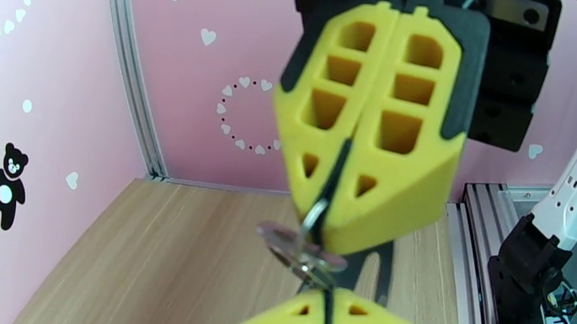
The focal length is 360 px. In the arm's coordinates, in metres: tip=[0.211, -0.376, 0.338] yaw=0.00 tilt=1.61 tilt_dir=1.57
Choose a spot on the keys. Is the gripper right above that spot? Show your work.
Keys: at (301, 252)
Spot straight below the gripper: (334, 303)
Error right in the picture ≈ -0.006 m
Error up in the picture ≈ 0.000 m
Picture right, in the arm's axes = (cos(yaw), sin(yaw)) = (cos(0.00), sin(0.00)) = (1.000, 0.000)
Picture up, in the arm's axes = (-sin(yaw), cos(yaw)) = (0.000, 1.000)
Move = error right × picture right + error up × picture up = -0.006 × (1.000, 0.000) + 0.000 × (0.000, 1.000) = (-0.006, 0.000) m
Goal = tip + move = (0.211, -0.376) + (-0.006, 0.000) = (0.205, -0.376) m
Distance to move = √((-0.006)² + 0.000²) = 0.006 m
Lined up (within 0.02 m)? 0.006 < 0.02, so yes
